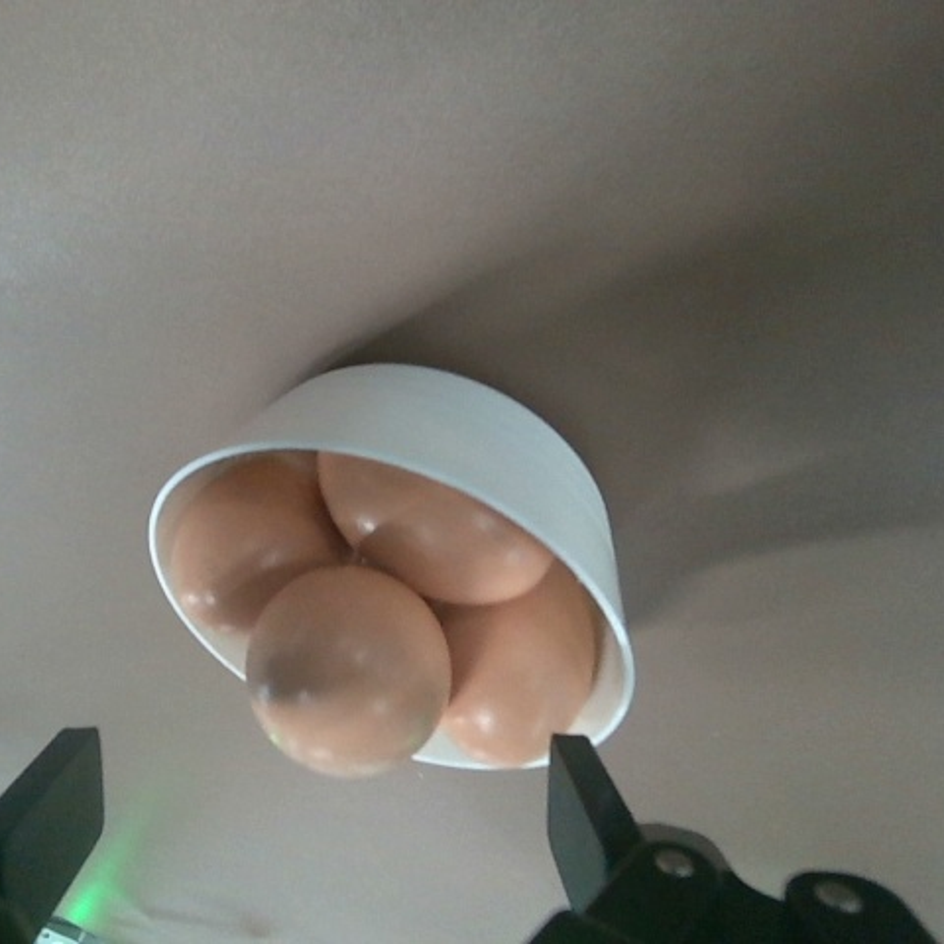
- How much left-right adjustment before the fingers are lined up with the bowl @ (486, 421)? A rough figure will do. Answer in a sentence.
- The side offset from the fingertips to the bowl @ (486, 421) works out to 0.03 meters right.
